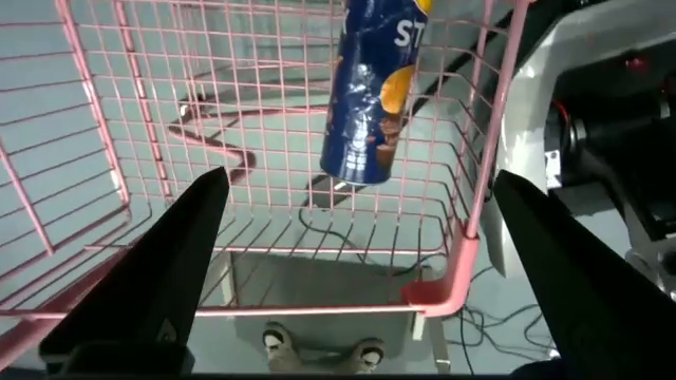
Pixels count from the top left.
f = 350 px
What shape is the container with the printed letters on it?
A tall cylinder
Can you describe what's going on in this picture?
A camera between two dark gripper fingers looks down into a pink wire basket with a blue can in it. Someone's shoes show at the bottom edge, and there are loose cables on the pale floor. Some black and white equipment is on the right.
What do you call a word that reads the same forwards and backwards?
A word that reads the same in both directions is called a palindrome.
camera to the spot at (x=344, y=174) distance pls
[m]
0.285
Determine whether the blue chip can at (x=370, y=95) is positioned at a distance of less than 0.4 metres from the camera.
yes
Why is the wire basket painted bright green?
The wire basket is pink, not green.
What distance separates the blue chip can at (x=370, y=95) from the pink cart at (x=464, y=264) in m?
0.140
